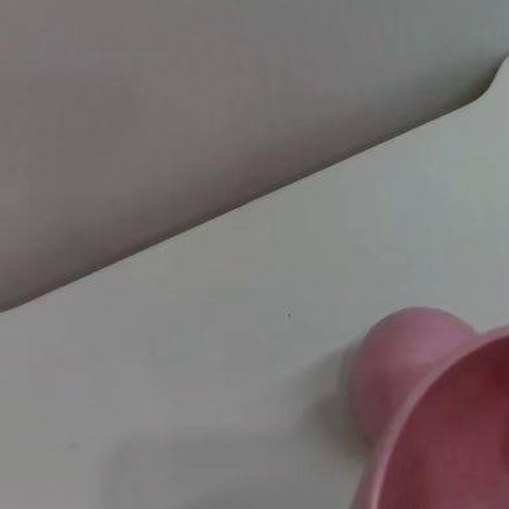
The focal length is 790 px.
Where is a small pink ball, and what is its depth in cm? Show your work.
Position in the image: (409, 364)
Edges: (352, 407), (444, 313)
Span in the image = √((444 - 352)² + (407 - 313)²) = 132 px
Physical span ≈ 5.7 cm
Depth = focal length × physical span / span in the image = 790 × 5.7 / 132 = 34.1 cm
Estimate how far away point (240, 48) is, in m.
0.399
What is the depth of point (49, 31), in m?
0.337
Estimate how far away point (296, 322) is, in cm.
40.4
